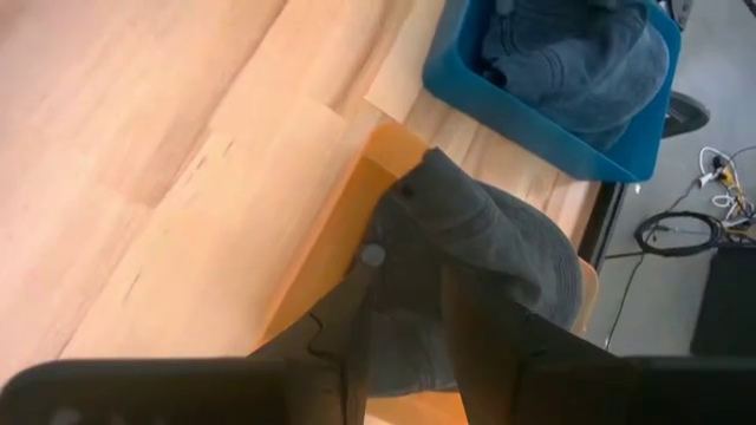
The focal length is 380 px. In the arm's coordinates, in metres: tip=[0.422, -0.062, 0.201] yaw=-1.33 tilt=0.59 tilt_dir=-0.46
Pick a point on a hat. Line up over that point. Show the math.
Hat: pixel (575, 54)
Going straight down, the gripper lands at: (283, 256)
Offset right in the picture ≈ 0.224 m
Offset up in the picture ≈ 0.170 m
Picture right, in the arm's axes = (cos(yaw), sin(yaw)) = (cos(-1.33), sin(-1.33)) = (0.238, -0.971)
Picture up, in the arm's axes = (-sin(yaw), cos(yaw)) = (0.971, 0.238)
Move = offset right × picture right + offset up × picture up = 0.224 × (0.238, -0.971) + 0.170 × (0.971, 0.238) = (0.218, -0.177) m
Target = tip + move = (0.422, -0.062) + (0.218, -0.177) = (0.640, -0.239) m
Length of the move = √(0.218² + (-0.177)²) = 0.281 m
Already lined up (within 0.02 m)? 0.281 ≥ 0.02, so no
